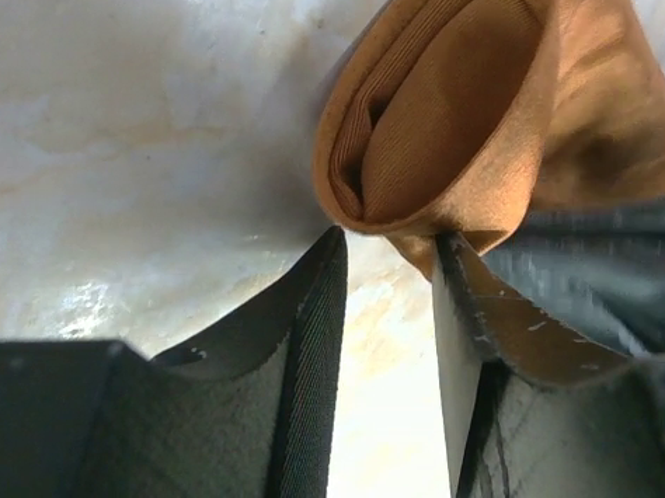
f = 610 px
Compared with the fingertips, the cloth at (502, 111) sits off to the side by 2.5 cm to the right.
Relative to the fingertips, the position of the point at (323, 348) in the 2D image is lower.
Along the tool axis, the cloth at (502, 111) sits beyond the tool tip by 1.2 cm.
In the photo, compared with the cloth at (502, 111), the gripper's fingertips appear lower.
